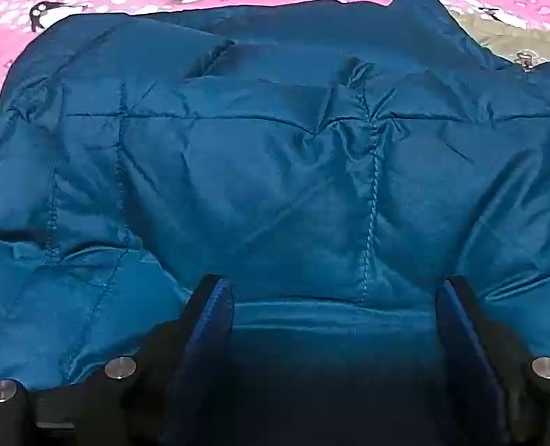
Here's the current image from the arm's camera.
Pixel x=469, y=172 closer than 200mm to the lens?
yes
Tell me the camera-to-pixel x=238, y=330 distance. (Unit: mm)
124mm
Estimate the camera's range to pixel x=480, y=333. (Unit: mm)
81mm
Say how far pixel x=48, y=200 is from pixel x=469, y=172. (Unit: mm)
129mm
